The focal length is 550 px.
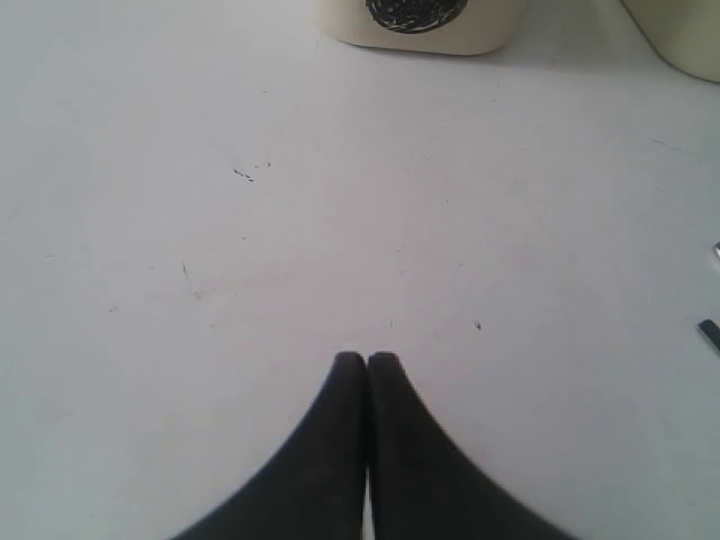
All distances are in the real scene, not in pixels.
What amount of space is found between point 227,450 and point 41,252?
0.131m

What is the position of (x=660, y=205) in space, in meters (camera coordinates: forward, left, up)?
(0.323, -0.175, 0.023)

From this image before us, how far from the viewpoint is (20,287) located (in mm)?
241

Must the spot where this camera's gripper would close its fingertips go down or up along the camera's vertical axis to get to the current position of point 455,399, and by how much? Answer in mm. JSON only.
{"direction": "down", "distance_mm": 32}

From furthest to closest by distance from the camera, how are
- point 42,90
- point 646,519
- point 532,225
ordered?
1. point 42,90
2. point 532,225
3. point 646,519

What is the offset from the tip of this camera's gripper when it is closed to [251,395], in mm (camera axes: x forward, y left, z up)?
(99, 44, -27)

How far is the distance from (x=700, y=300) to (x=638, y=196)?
0.075 meters

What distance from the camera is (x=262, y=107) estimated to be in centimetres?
34.6

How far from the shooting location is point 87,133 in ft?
1.025

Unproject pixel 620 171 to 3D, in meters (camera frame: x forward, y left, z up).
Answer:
(0.340, -0.160, 0.045)

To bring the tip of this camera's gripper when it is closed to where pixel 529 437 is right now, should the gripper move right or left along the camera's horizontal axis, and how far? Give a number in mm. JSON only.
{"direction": "right", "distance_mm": 66}

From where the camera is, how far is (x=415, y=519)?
0.062 meters

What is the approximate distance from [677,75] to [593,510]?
349 mm

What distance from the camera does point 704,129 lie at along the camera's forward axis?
37.9 centimetres

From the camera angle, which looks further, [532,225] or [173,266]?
[532,225]

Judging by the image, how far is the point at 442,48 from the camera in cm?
39.3

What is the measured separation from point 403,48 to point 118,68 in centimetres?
19.1

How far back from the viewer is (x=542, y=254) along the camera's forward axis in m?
0.287

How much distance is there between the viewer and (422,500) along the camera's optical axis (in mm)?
66

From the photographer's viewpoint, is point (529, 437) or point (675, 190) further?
point (675, 190)

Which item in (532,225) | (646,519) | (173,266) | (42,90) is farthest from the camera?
(42,90)

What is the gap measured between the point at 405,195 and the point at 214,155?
0.109 meters

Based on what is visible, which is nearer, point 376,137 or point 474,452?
point 474,452

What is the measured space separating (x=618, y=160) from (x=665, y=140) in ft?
0.155

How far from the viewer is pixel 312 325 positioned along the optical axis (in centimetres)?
24.3

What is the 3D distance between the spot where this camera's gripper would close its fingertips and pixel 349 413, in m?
0.031

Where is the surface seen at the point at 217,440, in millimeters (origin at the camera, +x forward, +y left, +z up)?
(206, 52, -72)
